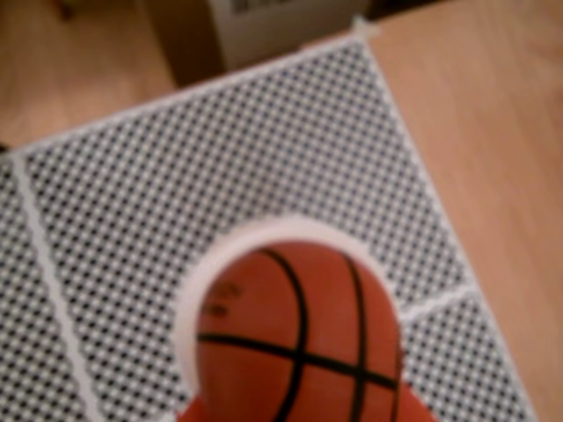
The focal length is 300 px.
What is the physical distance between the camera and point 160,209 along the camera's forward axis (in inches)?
8.66

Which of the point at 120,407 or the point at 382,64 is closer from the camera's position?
the point at 120,407

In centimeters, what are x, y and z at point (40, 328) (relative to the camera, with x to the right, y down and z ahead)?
(-16.2, 7.6, 20.5)

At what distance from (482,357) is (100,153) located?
316mm

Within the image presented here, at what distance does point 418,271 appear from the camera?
228 millimetres

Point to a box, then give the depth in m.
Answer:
(265, 26), 0.385 m

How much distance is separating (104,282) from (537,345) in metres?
0.323

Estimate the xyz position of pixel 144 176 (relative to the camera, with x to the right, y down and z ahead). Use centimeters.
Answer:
(-9.8, -2.8, 22.2)

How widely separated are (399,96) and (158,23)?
265 mm

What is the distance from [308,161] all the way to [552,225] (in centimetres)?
20.2

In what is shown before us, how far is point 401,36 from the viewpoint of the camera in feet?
0.818

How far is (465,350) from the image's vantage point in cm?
22.3

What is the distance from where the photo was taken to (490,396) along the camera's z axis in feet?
0.724

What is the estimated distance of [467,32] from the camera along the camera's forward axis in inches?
10.01

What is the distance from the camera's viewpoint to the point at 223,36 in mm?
377

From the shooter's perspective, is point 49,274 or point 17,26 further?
point 17,26

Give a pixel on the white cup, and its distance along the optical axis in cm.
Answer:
[257,232], 13.2 cm

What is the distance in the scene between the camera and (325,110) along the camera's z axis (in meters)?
0.236

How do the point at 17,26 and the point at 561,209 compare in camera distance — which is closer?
the point at 561,209

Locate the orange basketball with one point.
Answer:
(295, 338)
